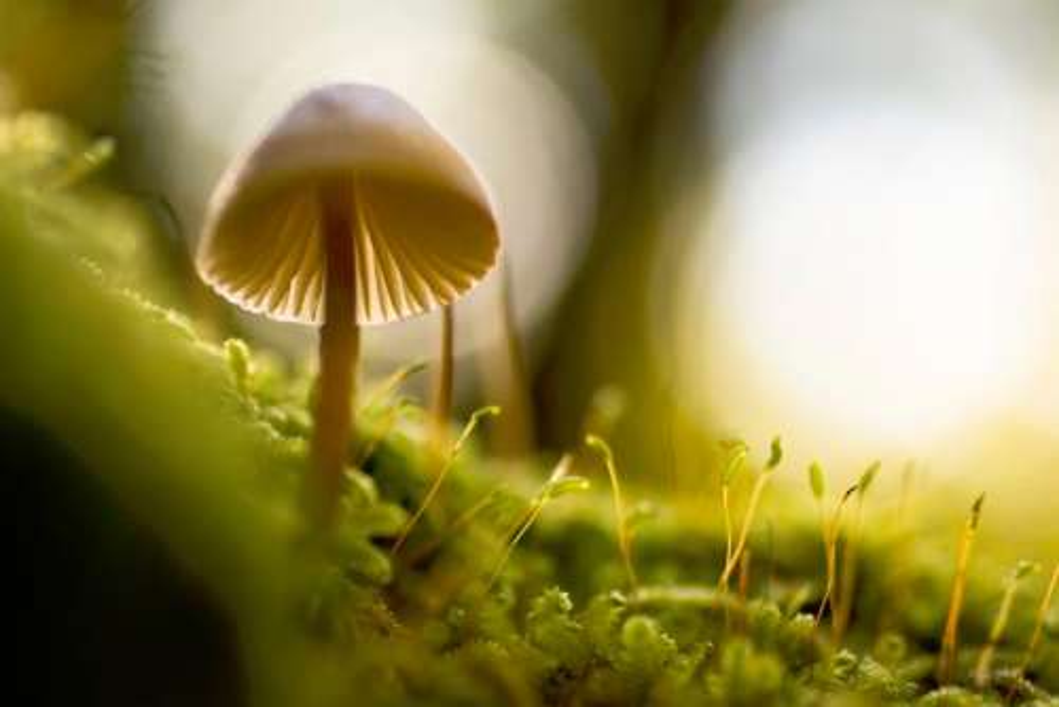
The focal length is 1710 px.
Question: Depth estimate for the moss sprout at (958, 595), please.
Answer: about 4.7 inches

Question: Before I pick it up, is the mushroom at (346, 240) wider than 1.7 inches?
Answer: no

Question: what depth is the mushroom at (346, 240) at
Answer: about 4.6 inches

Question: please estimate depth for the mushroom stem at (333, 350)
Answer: about 4.5 inches

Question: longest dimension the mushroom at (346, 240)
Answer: about 1.2 inches

